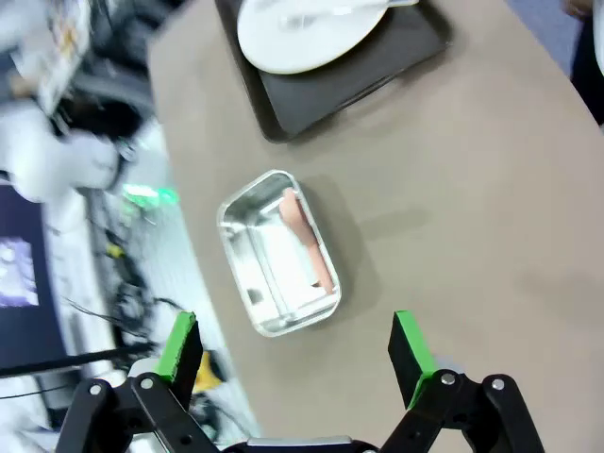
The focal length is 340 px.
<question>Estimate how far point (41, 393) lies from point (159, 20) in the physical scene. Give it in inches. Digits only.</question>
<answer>76.0</answer>
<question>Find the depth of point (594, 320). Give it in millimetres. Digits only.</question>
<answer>261</answer>
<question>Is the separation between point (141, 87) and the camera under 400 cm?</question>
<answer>yes</answer>
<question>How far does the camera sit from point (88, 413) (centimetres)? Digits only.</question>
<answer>7.1</answer>
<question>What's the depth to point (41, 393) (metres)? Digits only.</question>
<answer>0.848</answer>
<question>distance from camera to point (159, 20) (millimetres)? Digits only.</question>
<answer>1582</answer>
